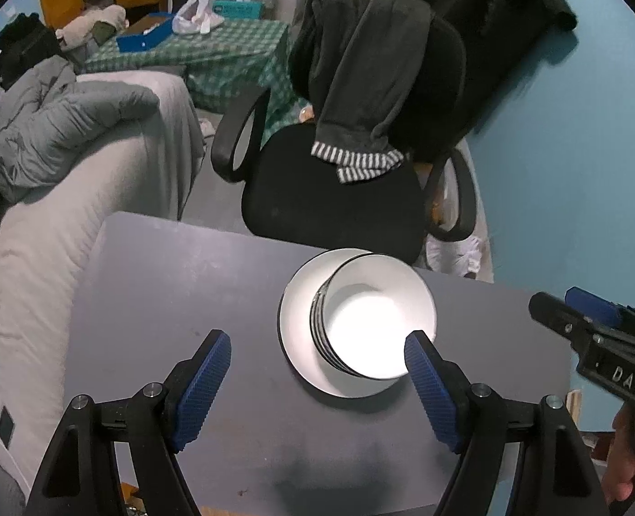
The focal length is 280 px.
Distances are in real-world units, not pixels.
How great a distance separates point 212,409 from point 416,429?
0.876ft

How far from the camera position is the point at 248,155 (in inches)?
25.63

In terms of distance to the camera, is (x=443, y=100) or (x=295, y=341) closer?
(x=295, y=341)

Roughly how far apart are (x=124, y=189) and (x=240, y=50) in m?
0.846

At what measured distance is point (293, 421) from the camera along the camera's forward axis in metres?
0.290

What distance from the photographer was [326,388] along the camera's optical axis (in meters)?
0.268

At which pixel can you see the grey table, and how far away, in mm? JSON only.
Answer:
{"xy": [159, 294], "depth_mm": 305}

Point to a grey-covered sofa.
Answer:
[45,248]

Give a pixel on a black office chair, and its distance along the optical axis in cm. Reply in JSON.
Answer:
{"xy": [331, 198], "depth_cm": 66.4}

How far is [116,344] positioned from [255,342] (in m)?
0.181

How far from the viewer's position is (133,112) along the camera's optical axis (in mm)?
585

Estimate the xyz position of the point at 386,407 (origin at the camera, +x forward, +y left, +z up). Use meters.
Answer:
(0.317, -0.089, -0.193)

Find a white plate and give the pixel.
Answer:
(297,316)

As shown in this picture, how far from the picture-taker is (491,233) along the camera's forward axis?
80.7cm

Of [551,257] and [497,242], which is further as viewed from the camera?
[497,242]

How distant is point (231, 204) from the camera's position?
1.103 m

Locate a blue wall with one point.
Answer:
(590, 157)

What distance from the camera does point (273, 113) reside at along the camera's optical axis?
4.032 feet

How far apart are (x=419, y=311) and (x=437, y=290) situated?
0.170 metres

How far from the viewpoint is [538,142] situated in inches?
22.90

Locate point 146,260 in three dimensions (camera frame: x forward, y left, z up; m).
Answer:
(0.314, 0.222, -0.002)

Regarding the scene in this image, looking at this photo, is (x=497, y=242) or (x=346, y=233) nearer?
(x=346, y=233)
